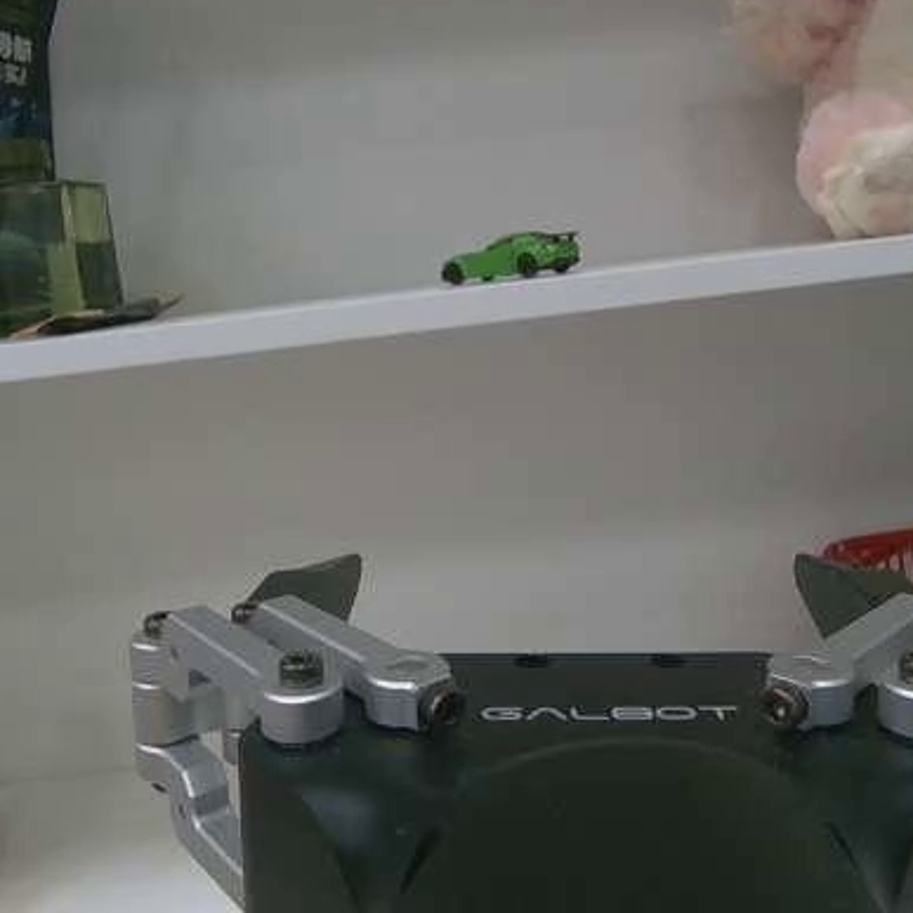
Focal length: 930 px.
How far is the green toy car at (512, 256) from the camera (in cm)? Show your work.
Physical size ~ 7.9 cm
Opposite edges: (442, 267), (578, 247)
Size in pixels = sqrt((578 - 442)**2 + (267 - 247)**2) = 137 px
Depth = focal length * physical size / size in pixels = 930 * 7.9 / 137 = 53.6 cm
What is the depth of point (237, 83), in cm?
66.4
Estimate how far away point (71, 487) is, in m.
0.692
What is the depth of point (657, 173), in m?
0.682
